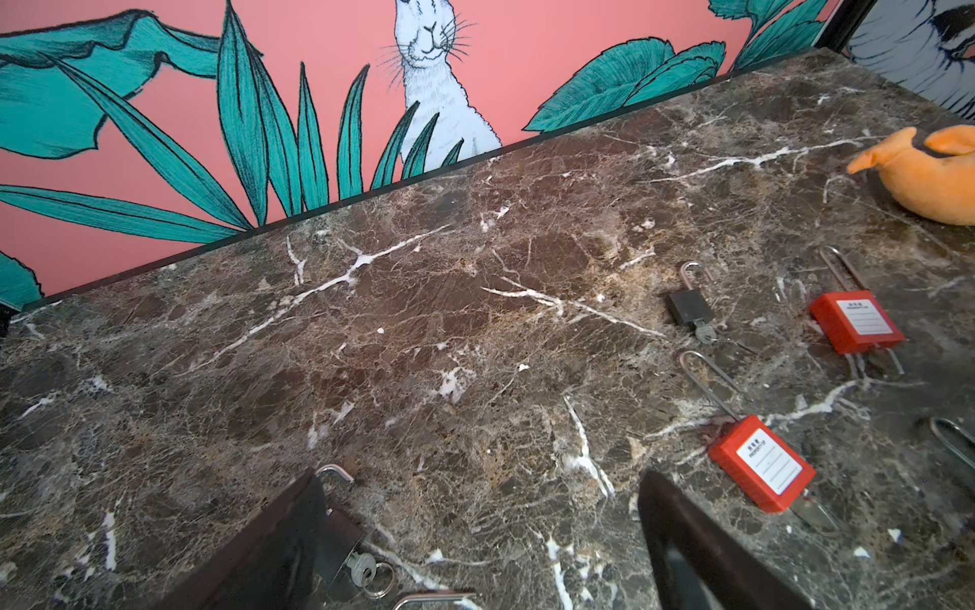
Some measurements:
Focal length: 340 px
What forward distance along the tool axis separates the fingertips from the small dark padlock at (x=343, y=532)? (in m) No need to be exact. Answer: About 0.08 m.
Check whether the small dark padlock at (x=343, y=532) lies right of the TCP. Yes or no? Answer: No.
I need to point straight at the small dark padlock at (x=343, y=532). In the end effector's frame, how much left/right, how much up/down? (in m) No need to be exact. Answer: 0.09 m to the left, 0.15 m down.
